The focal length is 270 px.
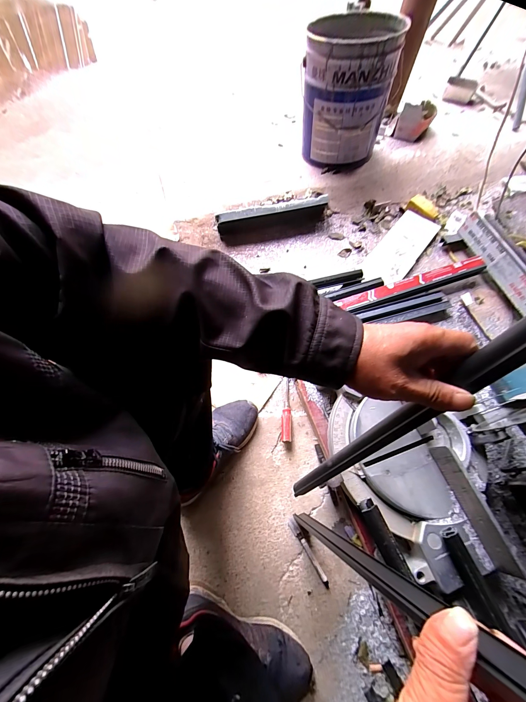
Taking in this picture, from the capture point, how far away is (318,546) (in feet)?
1.95

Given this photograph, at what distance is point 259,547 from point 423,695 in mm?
511

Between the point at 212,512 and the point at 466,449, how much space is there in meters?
0.56

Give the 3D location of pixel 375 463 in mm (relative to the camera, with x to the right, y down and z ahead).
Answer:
(234, 236, 565)

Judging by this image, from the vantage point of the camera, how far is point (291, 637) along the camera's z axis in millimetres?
517

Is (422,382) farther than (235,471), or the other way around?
(235,471)

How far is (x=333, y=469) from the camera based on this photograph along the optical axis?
413mm

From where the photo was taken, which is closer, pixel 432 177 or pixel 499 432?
pixel 499 432

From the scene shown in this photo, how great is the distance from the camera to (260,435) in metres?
0.68

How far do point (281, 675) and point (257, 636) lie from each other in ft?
0.21

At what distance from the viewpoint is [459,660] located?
156 millimetres

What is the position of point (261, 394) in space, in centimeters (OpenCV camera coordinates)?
(-0.5, 11.9, 73.0)

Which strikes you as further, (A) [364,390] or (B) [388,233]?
(B) [388,233]

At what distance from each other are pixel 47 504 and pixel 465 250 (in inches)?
46.15

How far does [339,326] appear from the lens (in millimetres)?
248

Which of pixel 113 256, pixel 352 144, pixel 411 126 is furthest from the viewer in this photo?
pixel 411 126

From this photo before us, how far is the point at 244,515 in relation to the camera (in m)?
0.62

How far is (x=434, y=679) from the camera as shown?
0.16m

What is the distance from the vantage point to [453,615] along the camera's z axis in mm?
168

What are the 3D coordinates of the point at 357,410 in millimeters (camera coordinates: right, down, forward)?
(217, 140, 627)

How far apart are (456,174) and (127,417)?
133.9 centimetres

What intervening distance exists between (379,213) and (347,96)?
343mm

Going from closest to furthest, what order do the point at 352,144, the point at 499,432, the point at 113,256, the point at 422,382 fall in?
the point at 113,256 → the point at 422,382 → the point at 499,432 → the point at 352,144
